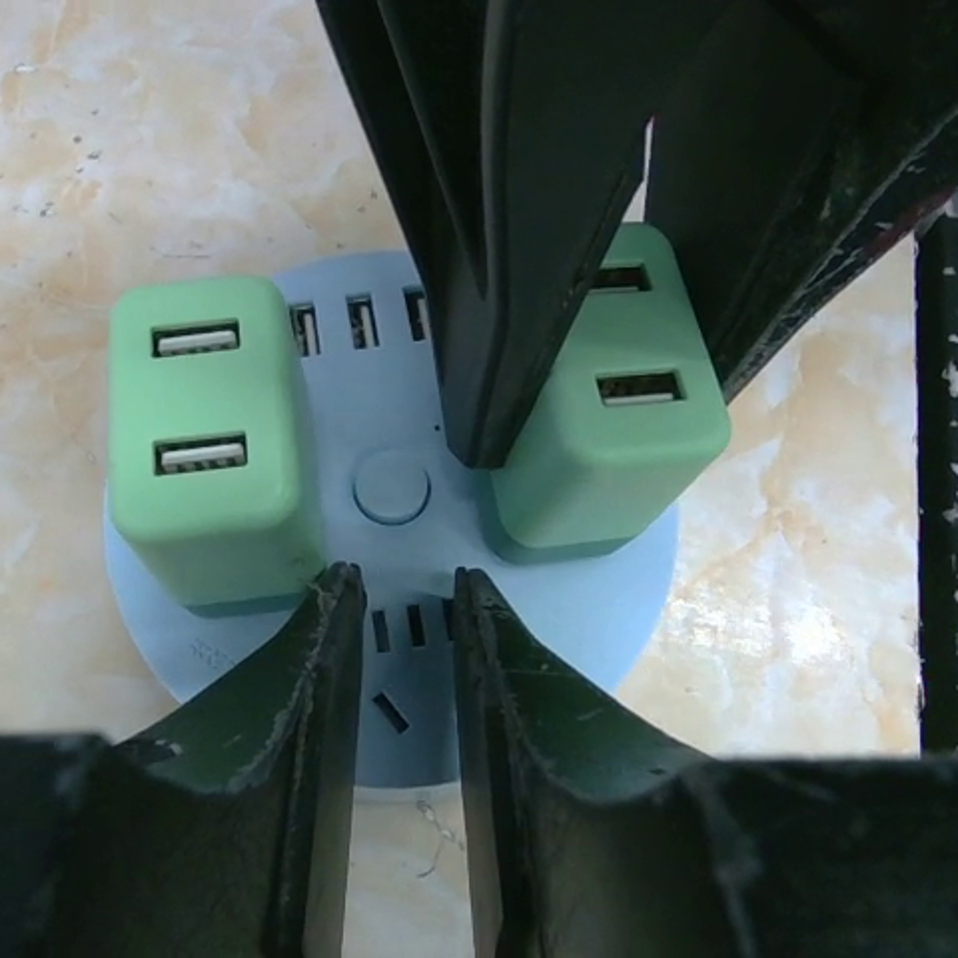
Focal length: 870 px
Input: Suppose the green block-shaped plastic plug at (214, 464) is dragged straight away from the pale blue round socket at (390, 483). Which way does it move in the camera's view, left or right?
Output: left
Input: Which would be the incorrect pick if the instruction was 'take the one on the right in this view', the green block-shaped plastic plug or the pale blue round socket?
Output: the green block-shaped plastic plug
